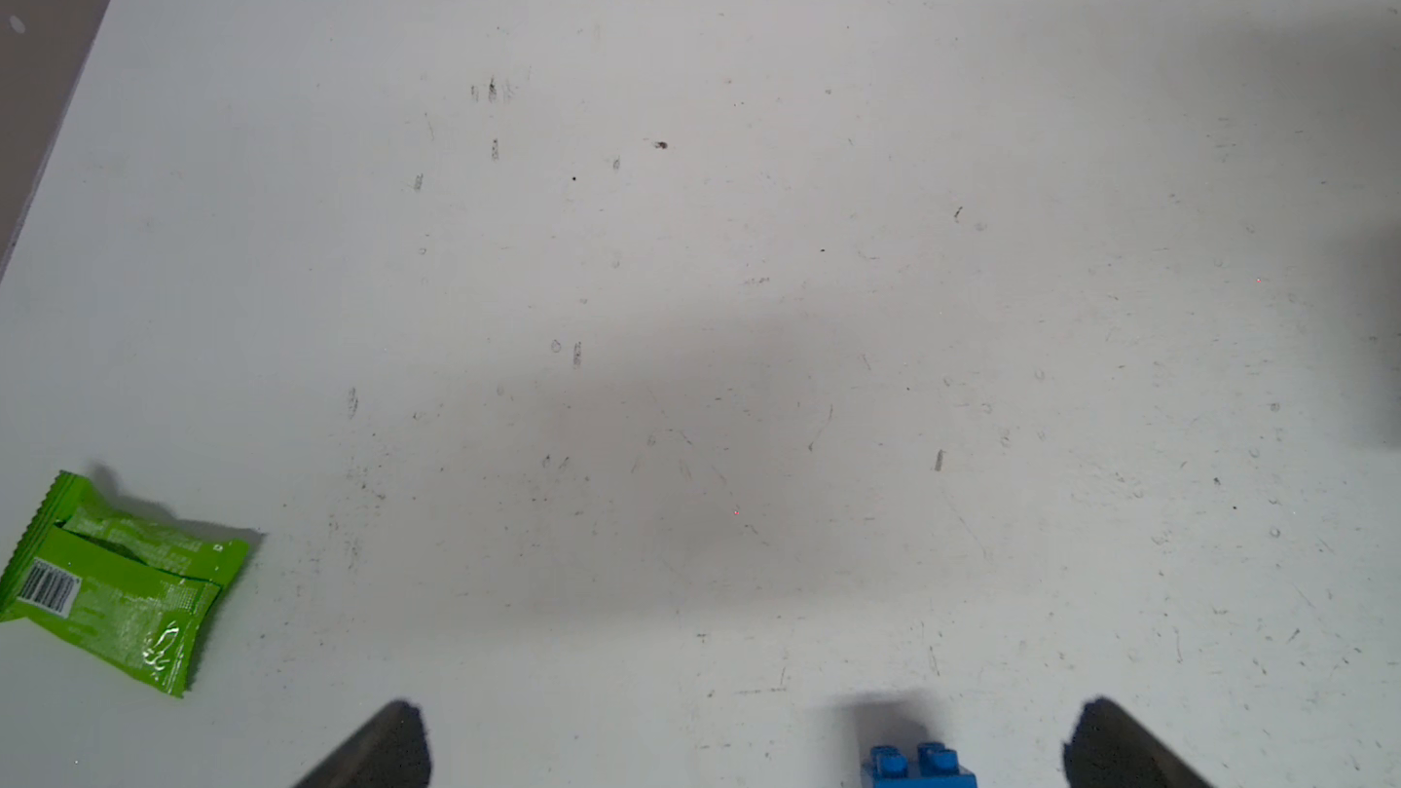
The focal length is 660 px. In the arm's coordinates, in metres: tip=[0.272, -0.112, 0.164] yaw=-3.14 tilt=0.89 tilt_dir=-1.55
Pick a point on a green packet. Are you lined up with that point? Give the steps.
Green packet: at (107, 577)
Spot straight below the gripper: (752, 694)
Error right in the picture ~ -0.242 m
Error up in the picture ~ 0.037 m
Picture right, in the arm's axes = (cos(yaw), sin(yaw)) = (cos(-3.14), sin(-3.14)) = (-1.000, -0.002)
Picture up, in the arm's axes = (-sin(yaw), cos(yaw)) = (0.002, -1.000)
Move = error right * picture right + error up * picture up = -0.242 * (-1.000, -0.002) + 0.037 * (0.002, -1.000) = (0.242, -0.037) m
Goal = tip + move = (0.272, -0.112) + (0.242, -0.037) = (0.514, -0.149) m
Distance to move = sqrt(0.242**2 + (-0.037)**2) = 0.245 m
Lined up (within 0.02 m)? 0.245 >= 0.02, so no
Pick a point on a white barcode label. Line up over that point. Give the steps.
White barcode label: at (49, 588)
Spot straight below the gripper: (752, 694)
Error right in the picture ~ -0.264 m
Error up in the picture ~ 0.033 m
Picture right, in the arm's axes = (cos(yaw), sin(yaw)) = (cos(-3.14), sin(-3.14)) = (-1.000, -0.002)
Picture up, in the arm's axes = (-sin(yaw), cos(yaw)) = (0.002, -1.000)
Move = error right * picture right + error up * picture up = -0.264 * (-1.000, -0.002) + 0.033 * (0.002, -1.000) = (0.264, -0.032) m
Goal = tip + move = (0.272, -0.112) + (0.264, -0.032) = (0.536, -0.144) m
Distance to move = sqrt(0.264**2 + (-0.032)**2) = 0.266 m
Lined up to begin with (within 0.02 m)? 0.266 >= 0.02, so no
